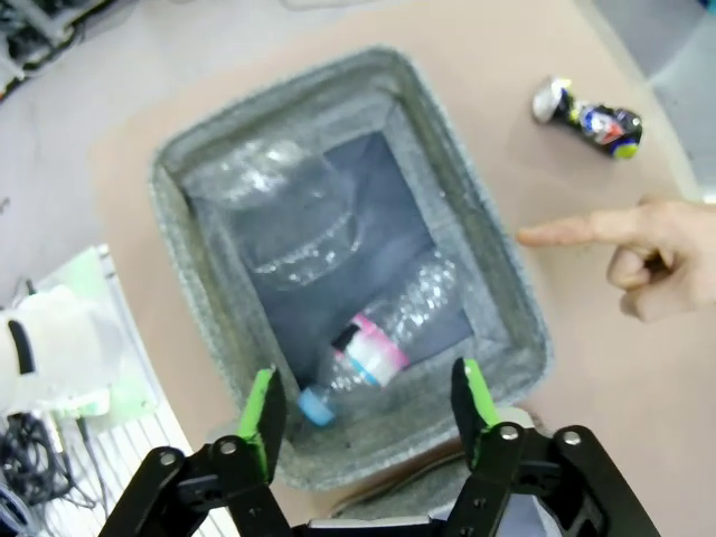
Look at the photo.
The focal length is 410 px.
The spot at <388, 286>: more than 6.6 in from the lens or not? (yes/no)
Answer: yes
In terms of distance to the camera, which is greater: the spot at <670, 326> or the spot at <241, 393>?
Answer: the spot at <670, 326>
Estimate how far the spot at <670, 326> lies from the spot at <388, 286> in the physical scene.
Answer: 12.8 in
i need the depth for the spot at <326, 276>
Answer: 13.9 in
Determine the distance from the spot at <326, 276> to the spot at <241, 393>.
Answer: 5.0 in
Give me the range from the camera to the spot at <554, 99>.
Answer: 12.8 in
